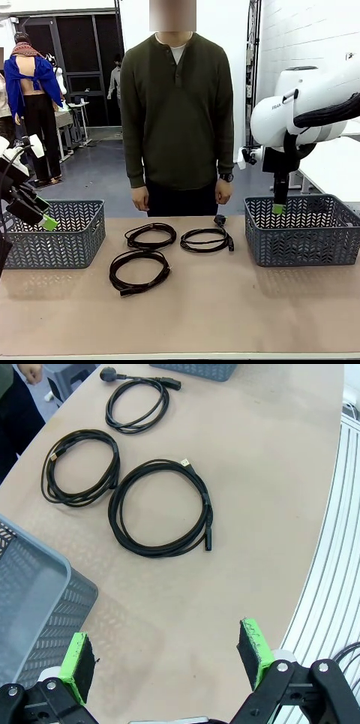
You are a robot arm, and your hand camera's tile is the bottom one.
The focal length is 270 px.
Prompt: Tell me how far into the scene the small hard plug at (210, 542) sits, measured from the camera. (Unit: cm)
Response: 40.3 cm.

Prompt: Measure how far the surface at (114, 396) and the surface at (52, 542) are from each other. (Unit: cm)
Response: 33.5 cm.

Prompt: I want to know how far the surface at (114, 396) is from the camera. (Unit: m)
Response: 0.512 m.

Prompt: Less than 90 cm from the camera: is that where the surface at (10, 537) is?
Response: Yes.

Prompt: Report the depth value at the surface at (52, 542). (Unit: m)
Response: 0.427 m.

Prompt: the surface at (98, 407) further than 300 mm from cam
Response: Yes.

